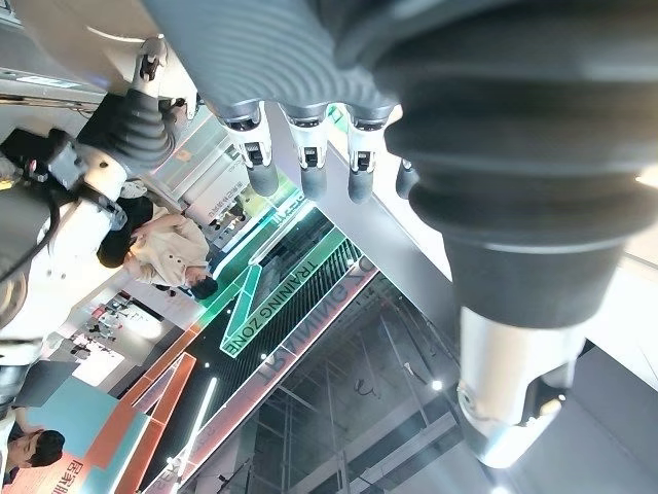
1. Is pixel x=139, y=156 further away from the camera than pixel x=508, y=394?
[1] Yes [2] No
1
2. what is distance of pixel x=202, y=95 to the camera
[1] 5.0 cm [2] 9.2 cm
2
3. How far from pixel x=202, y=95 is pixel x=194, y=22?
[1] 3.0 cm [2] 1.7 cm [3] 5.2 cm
1
